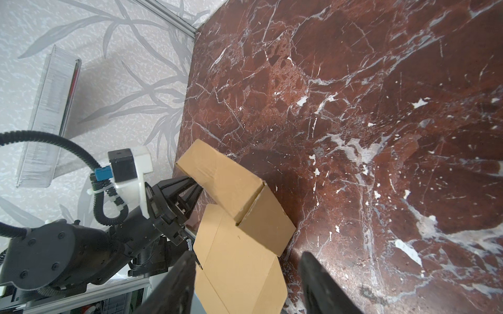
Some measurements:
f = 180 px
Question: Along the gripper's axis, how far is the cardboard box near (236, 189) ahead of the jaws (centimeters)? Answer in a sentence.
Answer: The forward offset of the cardboard box near (236, 189) from the gripper's fingertips along the gripper's pointing direction is 11.1 centimeters.

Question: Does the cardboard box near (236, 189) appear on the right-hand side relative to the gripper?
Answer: no

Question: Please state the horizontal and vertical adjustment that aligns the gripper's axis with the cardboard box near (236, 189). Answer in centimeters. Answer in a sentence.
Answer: The alignment correction needed for the cardboard box near (236, 189) in gripper coordinates is 1.2 centimeters to the left and 3.7 centimeters down.

